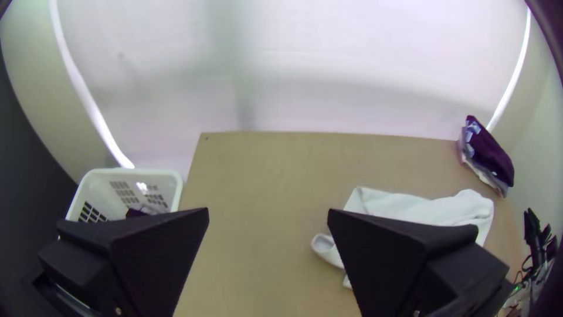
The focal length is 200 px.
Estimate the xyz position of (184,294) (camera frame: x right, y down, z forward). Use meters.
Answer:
(-0.152, 0.243, 0.290)

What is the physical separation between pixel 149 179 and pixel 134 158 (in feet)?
1.02

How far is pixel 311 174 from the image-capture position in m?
0.47

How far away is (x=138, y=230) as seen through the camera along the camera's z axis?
0.168 ft

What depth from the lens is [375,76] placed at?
1.625ft

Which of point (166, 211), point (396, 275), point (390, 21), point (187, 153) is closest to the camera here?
point (396, 275)

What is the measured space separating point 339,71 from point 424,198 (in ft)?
1.35

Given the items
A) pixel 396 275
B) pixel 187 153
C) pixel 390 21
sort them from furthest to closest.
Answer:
pixel 187 153 → pixel 390 21 → pixel 396 275

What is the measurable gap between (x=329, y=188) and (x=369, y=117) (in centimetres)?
33.7

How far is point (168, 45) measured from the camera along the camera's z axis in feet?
1.32

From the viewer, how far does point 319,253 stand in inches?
12.17

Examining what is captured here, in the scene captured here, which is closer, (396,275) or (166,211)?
(396,275)

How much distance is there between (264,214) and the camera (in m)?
0.40

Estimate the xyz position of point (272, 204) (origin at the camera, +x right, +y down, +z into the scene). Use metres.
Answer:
(0.011, 0.089, 0.420)

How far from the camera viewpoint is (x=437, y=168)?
0.47 meters

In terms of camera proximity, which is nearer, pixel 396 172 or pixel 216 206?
pixel 216 206

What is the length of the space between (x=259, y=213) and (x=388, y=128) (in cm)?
57.2

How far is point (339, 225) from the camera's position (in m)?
0.09

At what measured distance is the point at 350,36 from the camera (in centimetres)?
41.0

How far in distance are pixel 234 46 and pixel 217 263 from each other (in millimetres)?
482

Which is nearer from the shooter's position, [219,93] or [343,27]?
[343,27]

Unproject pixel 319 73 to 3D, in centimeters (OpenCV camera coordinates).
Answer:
(14.1, -24.2, 50.0)

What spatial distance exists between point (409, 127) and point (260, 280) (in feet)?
2.42
